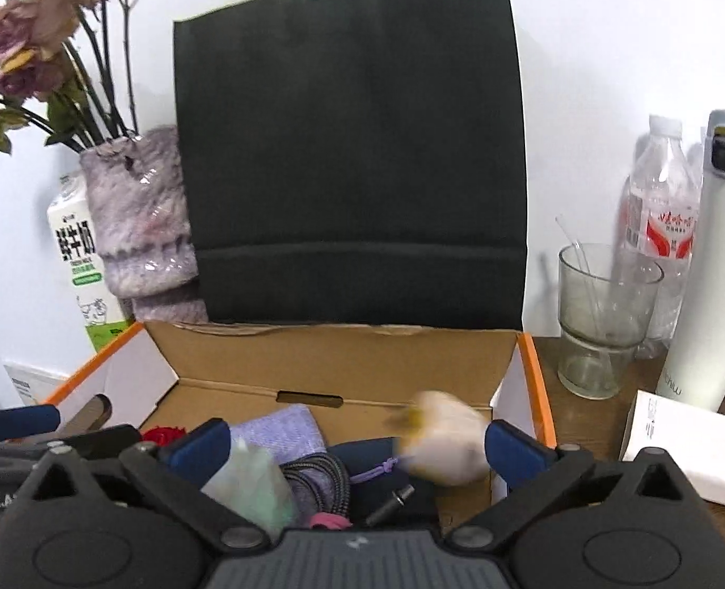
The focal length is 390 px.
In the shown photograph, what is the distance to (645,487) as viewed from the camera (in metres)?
0.066

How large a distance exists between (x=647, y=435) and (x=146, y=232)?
1.358 feet

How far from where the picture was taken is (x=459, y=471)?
0.198m

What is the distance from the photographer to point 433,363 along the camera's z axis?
0.888ft

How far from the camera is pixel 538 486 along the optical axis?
0.220 ft

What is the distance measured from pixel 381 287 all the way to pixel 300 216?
7.7 cm

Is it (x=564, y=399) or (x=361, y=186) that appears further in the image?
(x=564, y=399)

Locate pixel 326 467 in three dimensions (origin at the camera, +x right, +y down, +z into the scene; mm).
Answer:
(-20, 94, 199)

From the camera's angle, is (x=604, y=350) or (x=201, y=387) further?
(x=201, y=387)

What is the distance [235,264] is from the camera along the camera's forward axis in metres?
0.300

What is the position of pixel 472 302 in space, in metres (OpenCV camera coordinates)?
(0.074, 0.005, 0.258)

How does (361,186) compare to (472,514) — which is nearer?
(472,514)

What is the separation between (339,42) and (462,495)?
11.85 inches

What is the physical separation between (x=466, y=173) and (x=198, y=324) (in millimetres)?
243

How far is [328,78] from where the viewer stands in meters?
0.233

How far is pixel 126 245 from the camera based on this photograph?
0.979 ft

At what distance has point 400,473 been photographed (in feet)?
0.640

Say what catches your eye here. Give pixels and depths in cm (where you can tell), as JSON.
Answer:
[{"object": "dark pouch", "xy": [374, 454], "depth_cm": 21.4}, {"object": "white box", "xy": [706, 454]}, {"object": "water bottle", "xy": [666, 212]}, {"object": "glass", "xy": [600, 319]}, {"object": "cable", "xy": [327, 476]}]
